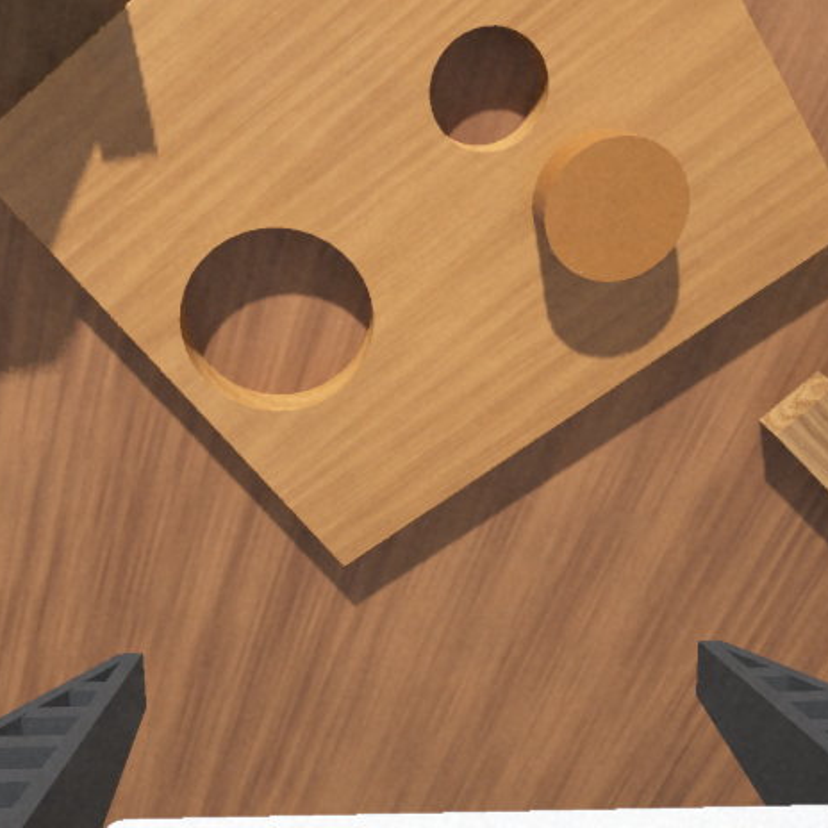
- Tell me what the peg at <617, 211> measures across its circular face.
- 0.04 meters
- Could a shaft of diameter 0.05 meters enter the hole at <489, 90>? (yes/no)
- no
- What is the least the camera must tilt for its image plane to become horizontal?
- 26°
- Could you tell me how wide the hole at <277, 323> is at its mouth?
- 0.05 meters
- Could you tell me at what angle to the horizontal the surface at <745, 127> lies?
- 0°
